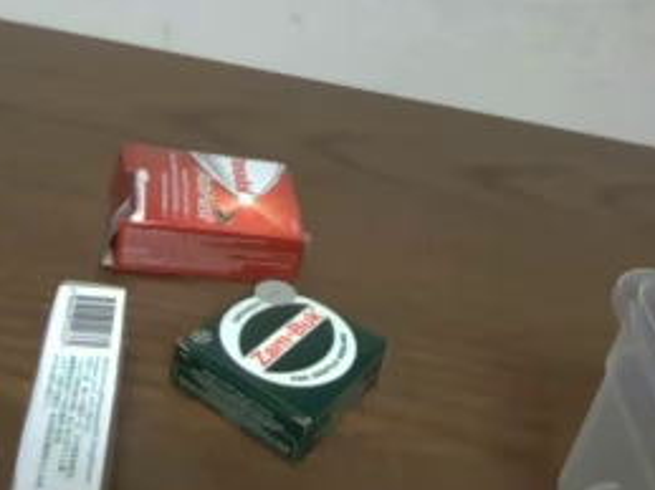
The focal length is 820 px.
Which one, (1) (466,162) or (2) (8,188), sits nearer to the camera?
(2) (8,188)

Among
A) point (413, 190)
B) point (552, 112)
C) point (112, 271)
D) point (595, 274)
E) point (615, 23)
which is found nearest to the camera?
point (112, 271)

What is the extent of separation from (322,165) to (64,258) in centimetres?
18.0

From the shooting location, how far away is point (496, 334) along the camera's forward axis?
0.411 metres

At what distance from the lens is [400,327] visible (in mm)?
400

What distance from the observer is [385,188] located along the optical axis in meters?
0.505

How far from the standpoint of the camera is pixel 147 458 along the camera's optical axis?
1.007 ft

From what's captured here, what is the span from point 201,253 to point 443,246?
14.8 cm

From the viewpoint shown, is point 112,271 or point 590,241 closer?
point 112,271

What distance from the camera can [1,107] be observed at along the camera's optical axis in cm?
48.7

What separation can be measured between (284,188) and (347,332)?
10.3 cm

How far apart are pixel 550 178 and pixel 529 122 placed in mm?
83

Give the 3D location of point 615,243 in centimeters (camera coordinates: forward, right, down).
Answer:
(51.0, 18.2, -0.1)

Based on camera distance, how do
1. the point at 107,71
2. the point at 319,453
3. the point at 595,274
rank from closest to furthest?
the point at 319,453
the point at 595,274
the point at 107,71

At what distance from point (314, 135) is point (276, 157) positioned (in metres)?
0.044

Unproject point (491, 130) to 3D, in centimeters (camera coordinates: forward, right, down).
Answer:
(60.7, 12.3, -8.6)

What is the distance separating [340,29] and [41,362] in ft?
1.274

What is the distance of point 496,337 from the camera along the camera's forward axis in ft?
1.341

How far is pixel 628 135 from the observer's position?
639mm

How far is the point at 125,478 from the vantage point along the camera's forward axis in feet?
0.977

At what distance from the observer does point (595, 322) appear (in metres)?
0.439

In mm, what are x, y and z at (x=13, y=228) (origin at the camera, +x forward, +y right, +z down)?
(398, -149, -8)

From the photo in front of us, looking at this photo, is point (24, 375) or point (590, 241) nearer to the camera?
point (24, 375)
